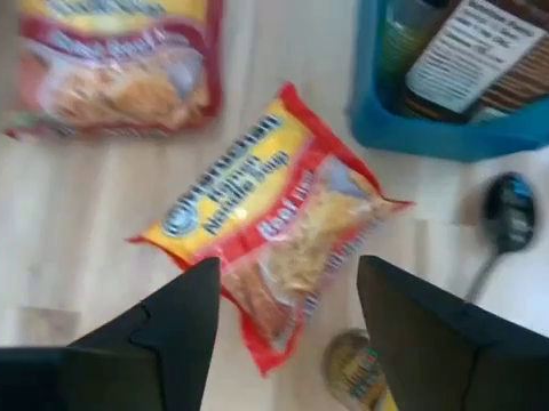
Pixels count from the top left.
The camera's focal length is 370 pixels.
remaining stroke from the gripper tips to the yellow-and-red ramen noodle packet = 10.3 centimetres
